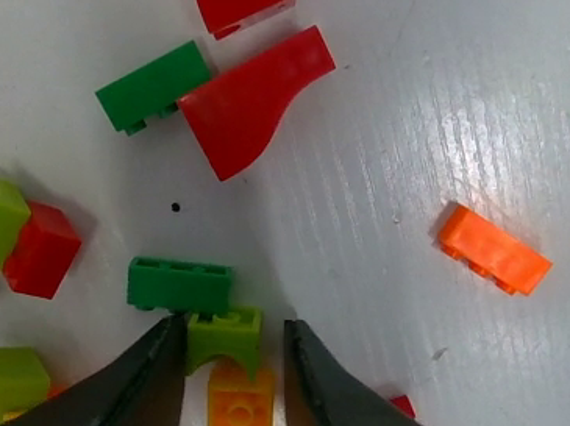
Operator: Panning a tight window horizontally from the dark green brick near (150, 91) toward the tiny orange plastic brick near (239, 403): is that a pan to the left or right?
Robot: right
Operator: Plotting raw top-origin pixel (x, y) centers on a standard y-up chart, which point sits nearer the chart's bottom, the orange curved lego near (494, 255) or the dark green brick near (150, 91)?
Robot: the dark green brick
Operator: Reading across the image the way English is read, which one comes earlier, the orange curved lego near (494, 255) or the dark green brick near (150, 91)?
Robot: the dark green brick
Operator: Would pushing the tiny orange plastic brick near (239, 403) toward the orange curved lego near (494, 255) send it rightward in this image?
Robot: yes
